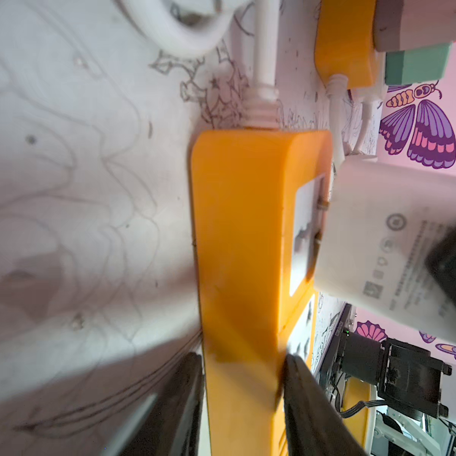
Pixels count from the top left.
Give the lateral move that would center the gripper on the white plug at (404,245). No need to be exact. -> Right 2 inches
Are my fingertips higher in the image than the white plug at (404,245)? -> No
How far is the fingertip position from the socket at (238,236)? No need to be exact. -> 2 inches
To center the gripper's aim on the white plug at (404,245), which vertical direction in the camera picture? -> Up
